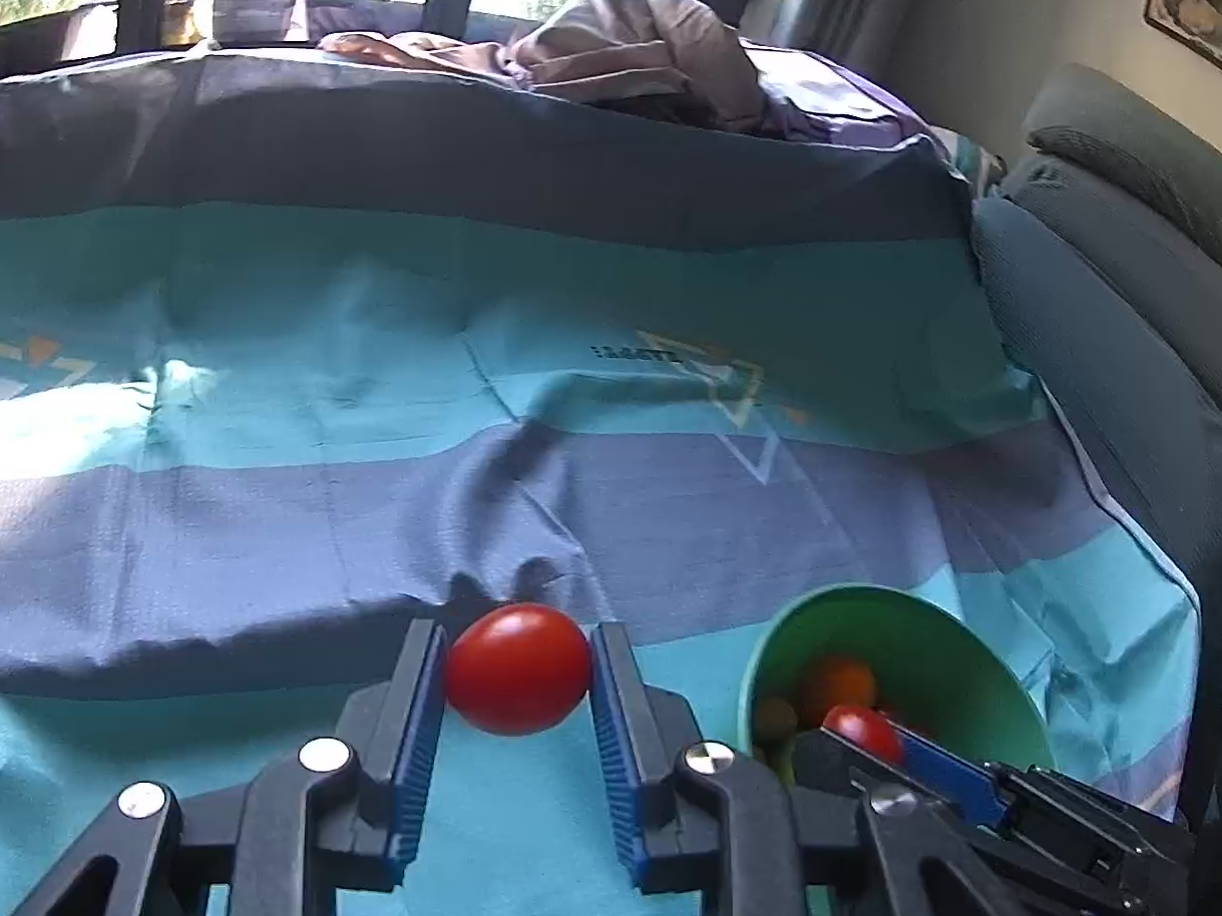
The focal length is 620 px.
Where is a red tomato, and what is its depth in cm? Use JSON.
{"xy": [517, 669], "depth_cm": 10.8}
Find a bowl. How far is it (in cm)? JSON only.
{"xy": [963, 682], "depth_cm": 26.2}
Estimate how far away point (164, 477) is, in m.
0.312
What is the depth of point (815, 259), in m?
0.575
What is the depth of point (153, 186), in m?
0.381
